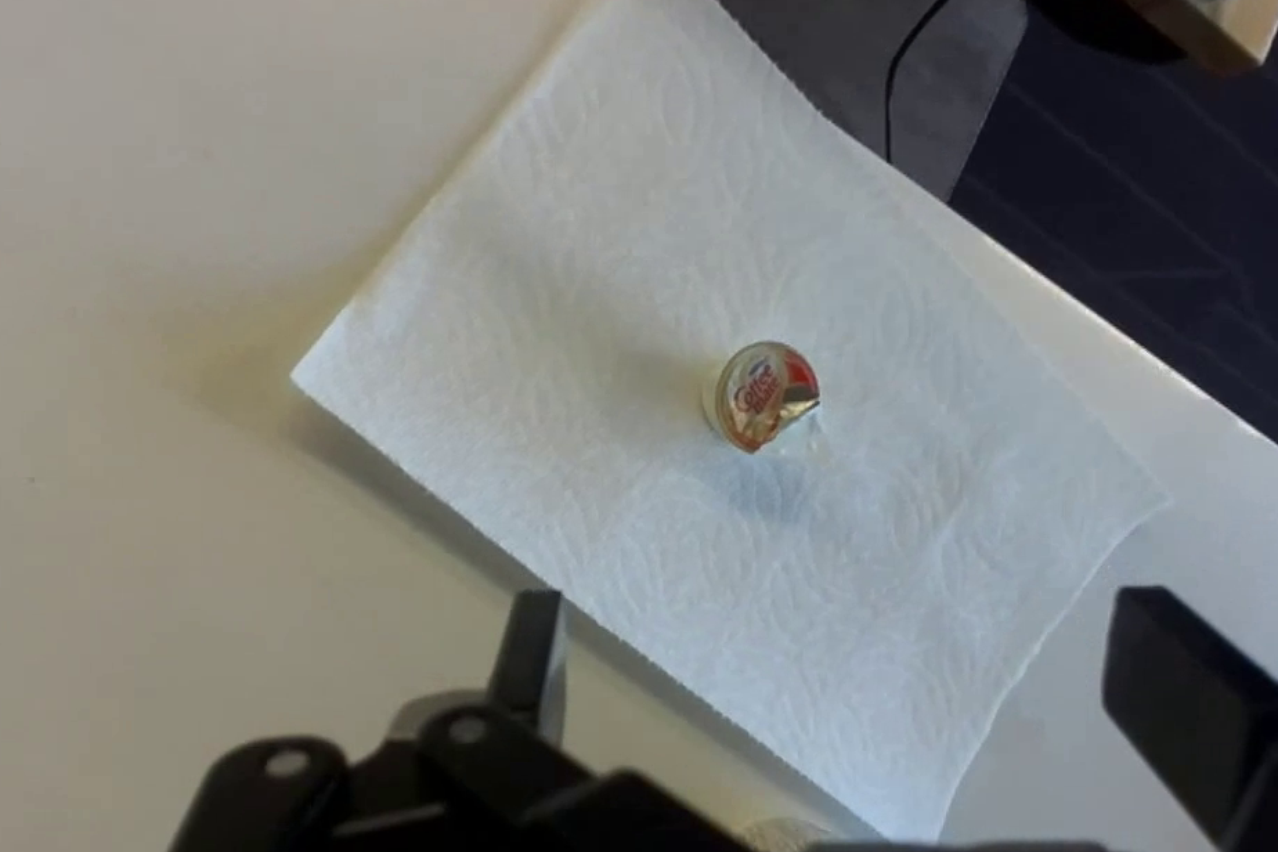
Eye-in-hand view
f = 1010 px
The straight-line distance between the paper towel at (643, 226) and the coffee creamer tub at (764, 399) is 3 in.
